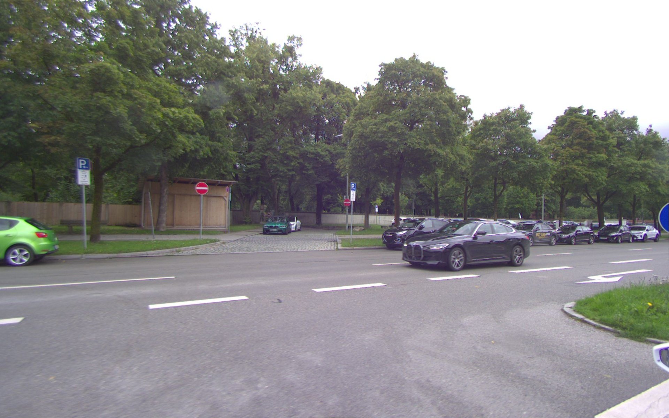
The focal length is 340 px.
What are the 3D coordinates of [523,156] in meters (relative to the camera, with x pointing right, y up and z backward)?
(12.73, 3.58, -23.46)

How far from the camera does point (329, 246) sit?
1721 centimetres

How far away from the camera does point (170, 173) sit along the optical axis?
2325 centimetres

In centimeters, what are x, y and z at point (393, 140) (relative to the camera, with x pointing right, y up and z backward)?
(304, 368, -1847)

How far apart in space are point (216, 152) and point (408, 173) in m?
11.9

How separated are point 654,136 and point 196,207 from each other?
1589 inches

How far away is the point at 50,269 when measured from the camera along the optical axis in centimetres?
892

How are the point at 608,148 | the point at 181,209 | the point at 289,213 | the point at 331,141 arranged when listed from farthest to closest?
the point at 289,213
the point at 331,141
the point at 608,148
the point at 181,209

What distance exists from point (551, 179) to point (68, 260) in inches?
1265

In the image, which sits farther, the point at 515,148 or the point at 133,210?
the point at 133,210

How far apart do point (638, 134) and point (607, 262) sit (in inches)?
1119

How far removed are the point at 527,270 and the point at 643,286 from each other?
3712mm

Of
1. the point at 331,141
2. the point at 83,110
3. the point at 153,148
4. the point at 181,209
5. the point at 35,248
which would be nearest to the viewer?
the point at 35,248

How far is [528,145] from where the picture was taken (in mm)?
23495

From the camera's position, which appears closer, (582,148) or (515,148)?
(515,148)

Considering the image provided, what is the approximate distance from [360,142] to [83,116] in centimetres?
1279

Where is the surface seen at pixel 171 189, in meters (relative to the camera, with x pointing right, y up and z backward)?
(-12.58, 1.62, -26.04)

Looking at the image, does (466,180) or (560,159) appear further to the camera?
(466,180)

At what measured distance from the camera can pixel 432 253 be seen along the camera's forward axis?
10.7 metres

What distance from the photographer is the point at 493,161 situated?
2305 centimetres

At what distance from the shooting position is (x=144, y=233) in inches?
768

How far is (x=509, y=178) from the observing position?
2754cm

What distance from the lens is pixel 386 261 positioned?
11471 mm
